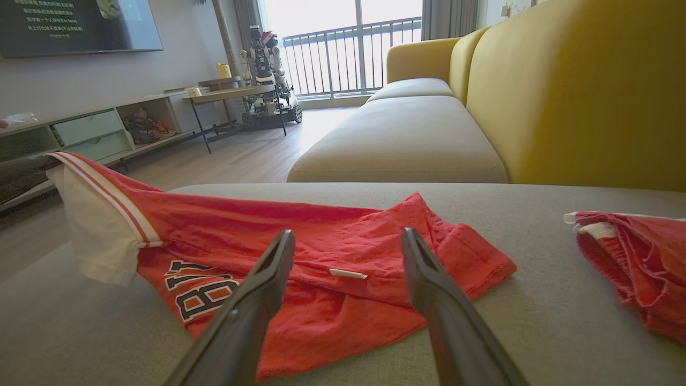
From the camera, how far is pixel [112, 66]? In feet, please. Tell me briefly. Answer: Measured from the camera, pixel [112, 66] is 7.0 feet away.
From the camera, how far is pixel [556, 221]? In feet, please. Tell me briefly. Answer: Measured from the camera, pixel [556, 221] is 1.0 feet away.
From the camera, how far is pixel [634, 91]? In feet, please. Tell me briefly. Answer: Measured from the camera, pixel [634, 91] is 1.4 feet away.
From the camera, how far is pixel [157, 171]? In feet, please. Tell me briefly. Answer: Measured from the camera, pixel [157, 171] is 6.6 feet away.
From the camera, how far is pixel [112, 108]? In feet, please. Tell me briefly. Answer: Measured from the camera, pixel [112, 108] is 6.0 feet away.
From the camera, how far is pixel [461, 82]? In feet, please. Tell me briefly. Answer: Measured from the camera, pixel [461, 82] is 5.1 feet away.
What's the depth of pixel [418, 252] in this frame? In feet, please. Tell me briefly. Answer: The distance from the camera to pixel [418, 252] is 0.3 feet.
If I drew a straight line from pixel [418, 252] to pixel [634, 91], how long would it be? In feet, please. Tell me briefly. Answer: The direct distance between pixel [418, 252] and pixel [634, 91] works out to 2.0 feet.
